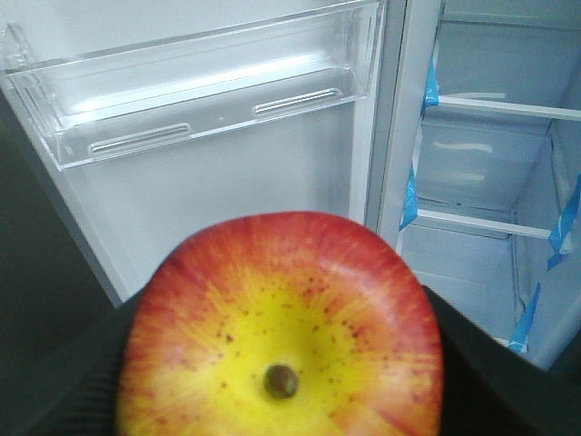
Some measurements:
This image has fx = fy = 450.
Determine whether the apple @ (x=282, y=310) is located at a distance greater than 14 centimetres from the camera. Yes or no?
No.

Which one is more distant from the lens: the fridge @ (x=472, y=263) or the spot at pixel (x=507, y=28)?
The fridge @ (x=472, y=263).

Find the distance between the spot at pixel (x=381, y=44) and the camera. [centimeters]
~45.9 centimetres.

